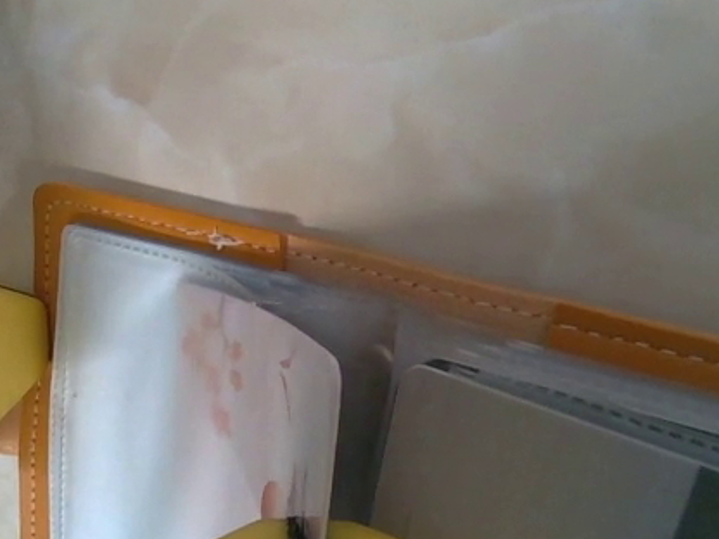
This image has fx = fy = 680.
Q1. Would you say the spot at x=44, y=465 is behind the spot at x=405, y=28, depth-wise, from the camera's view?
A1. yes

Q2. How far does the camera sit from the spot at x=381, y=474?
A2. About 10.1 centimetres.

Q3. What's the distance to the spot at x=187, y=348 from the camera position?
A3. 11.9 centimetres or so.

